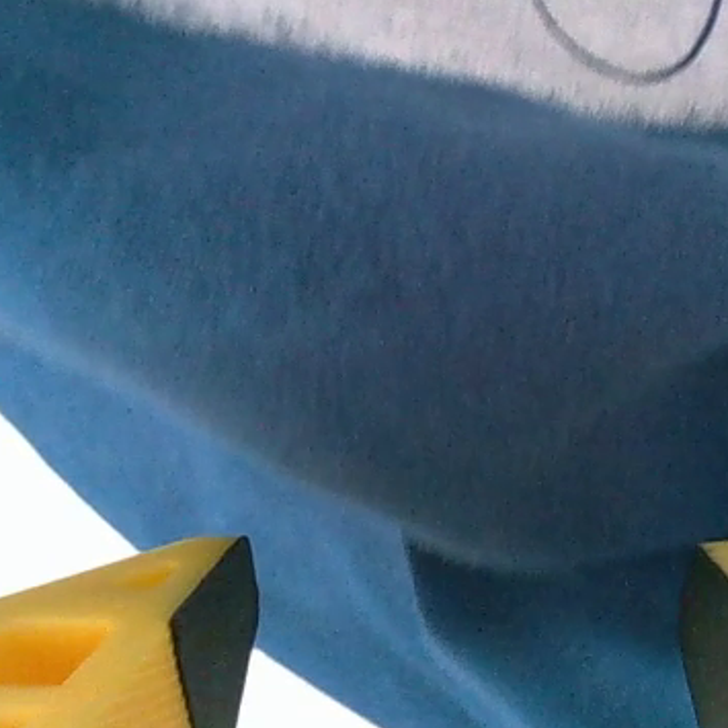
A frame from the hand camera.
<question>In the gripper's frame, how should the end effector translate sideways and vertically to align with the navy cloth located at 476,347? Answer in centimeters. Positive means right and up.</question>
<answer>0.1, 2.2</answer>
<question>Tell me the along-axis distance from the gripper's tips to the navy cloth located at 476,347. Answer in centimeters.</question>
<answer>1.6</answer>
